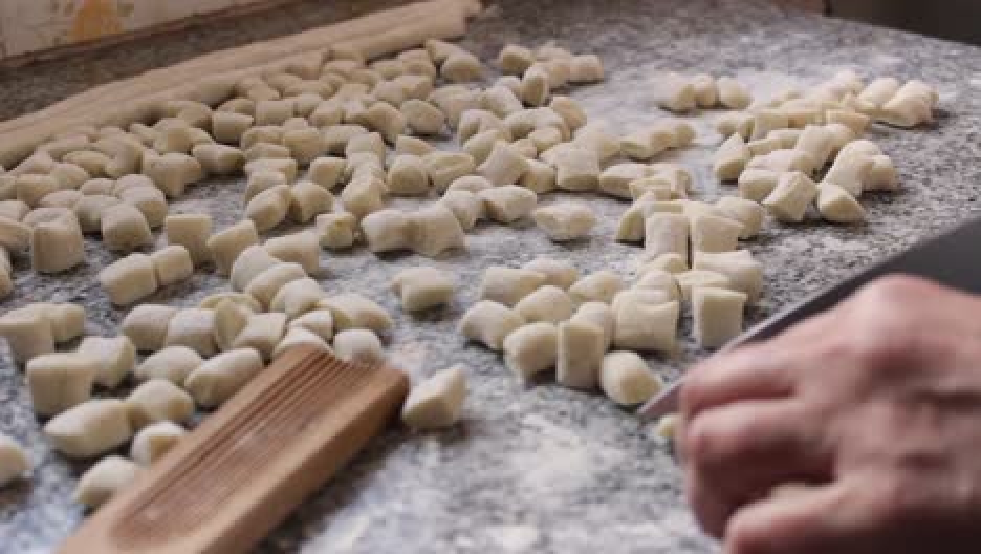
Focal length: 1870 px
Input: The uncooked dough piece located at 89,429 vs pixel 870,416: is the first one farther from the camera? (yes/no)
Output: yes
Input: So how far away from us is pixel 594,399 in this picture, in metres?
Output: around 0.633 metres
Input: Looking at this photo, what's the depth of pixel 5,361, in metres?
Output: around 0.660 metres
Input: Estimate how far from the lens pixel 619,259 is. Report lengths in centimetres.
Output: around 73.4 centimetres
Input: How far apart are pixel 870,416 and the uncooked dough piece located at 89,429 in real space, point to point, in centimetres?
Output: around 25.5 centimetres
